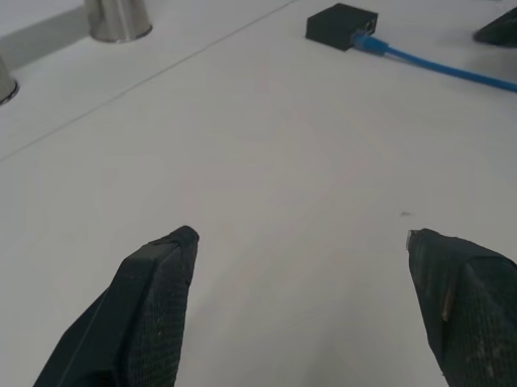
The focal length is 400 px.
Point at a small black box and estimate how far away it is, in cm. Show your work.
Pixel: (334, 27)
Opposite edges: (309, 17), (367, 34)
Span in pixels = √((367 − 309)² + (34 − 17)²) = 60 px
Actual span ≈ 5.5 cm
Depth = focal length × actual span / span in pixels = 400 × 5.5 / 60 = 36.7 cm
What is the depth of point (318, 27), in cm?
35.7
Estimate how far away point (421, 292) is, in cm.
9.4
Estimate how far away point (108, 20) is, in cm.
36.0
